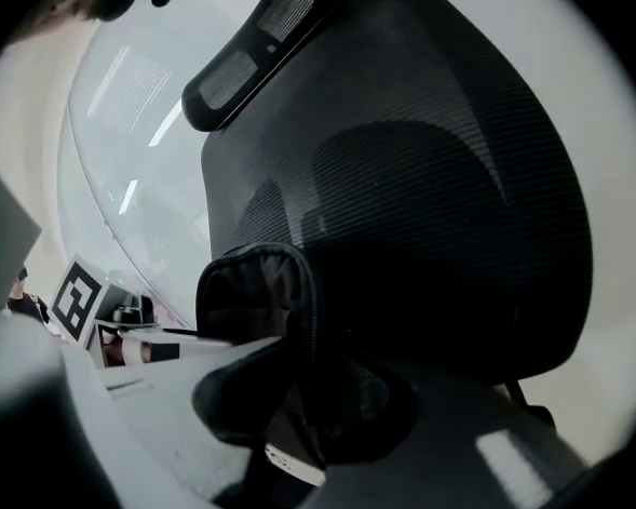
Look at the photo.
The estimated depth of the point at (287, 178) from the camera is 0.167 m.
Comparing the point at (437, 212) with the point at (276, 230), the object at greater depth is the point at (276, 230).
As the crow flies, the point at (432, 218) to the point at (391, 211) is 0.027 m.
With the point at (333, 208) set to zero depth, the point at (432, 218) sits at -0.047 m.
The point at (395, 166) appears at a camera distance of 0.102 m.
